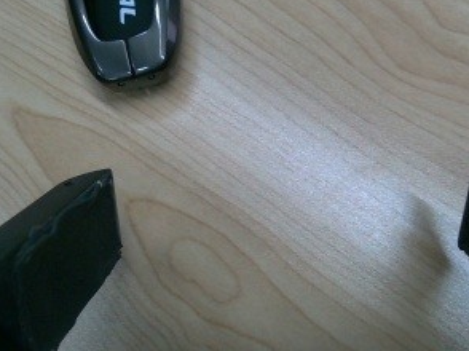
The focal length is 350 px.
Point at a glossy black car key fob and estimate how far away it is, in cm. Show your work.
Location: (123, 0)
Edge pixels: (72, 29), (179, 29)
Span in pixels = 179 - 72 = 107 px
Physical span ≈ 3.5 cm
Depth = focal length × physical span / span in pixels = 350 × 3.5 / 107 = 11.4 cm
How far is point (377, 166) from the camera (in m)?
0.113
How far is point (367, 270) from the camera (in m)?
0.103
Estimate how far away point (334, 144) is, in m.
0.116
